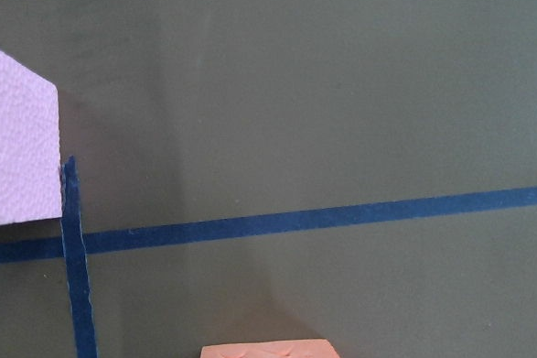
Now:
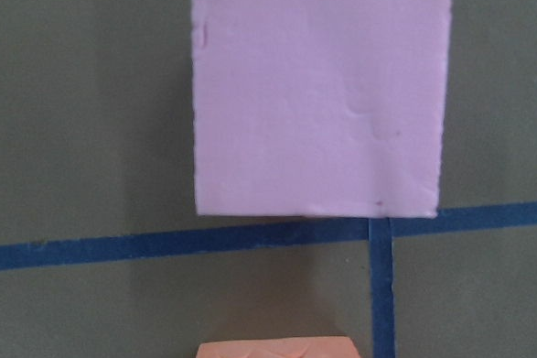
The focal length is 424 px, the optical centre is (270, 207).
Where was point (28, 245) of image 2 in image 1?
out of view
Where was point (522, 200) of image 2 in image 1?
[201, 218]
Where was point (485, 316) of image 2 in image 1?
[178, 321]
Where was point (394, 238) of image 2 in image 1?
[87, 255]
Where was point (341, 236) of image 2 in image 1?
[38, 255]
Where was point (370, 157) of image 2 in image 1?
out of view
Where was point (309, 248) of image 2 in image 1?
[10, 266]
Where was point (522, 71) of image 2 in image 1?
[189, 113]
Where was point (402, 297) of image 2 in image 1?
[99, 307]
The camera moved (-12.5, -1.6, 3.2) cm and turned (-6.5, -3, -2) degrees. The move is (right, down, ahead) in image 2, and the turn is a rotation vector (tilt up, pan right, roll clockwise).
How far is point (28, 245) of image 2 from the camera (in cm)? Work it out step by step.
In image 1: out of view, so can't triangulate
Estimated depth ≈ 16.3 cm
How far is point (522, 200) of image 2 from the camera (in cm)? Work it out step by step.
In image 1: (201, 218)
Lens distortion: small
Corrected for the turn = (201, 218) rotated by (6.5, 3, 2) degrees = (224, 168)
Disparity in x = 224 - 522 = -298 px
Pixels from centre = 224 - 270 = -46 px
Depth = (focal length · move right - pixels from centre · move ahead) / disparity = (424 · (-12.5) - (-46) · 3.2) / (-298) = (-5300 - (-147.2)) / (-298) = -5152.8 / (-298) = 17.3 cm
